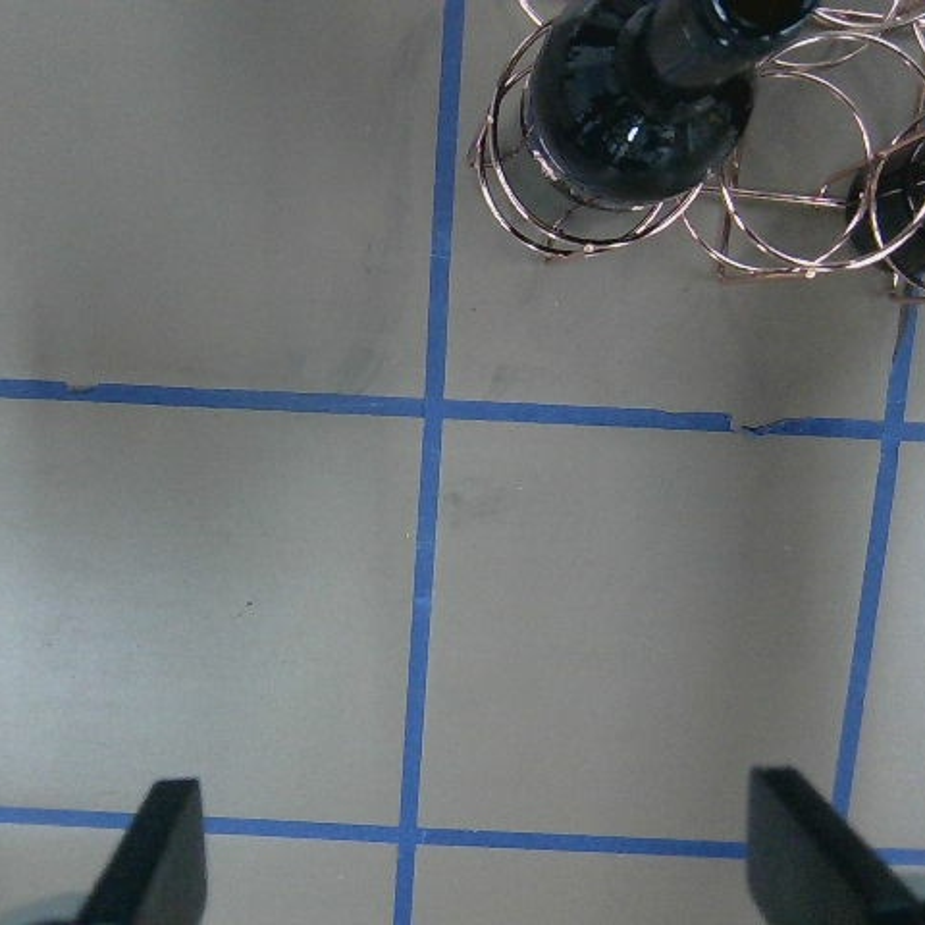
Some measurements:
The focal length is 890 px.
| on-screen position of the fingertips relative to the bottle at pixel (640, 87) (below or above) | below |
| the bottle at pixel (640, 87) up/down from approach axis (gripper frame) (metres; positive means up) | +0.16 |
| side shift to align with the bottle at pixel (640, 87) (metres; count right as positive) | +0.06 |
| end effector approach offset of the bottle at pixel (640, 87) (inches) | 5 |
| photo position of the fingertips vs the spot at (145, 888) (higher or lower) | higher |
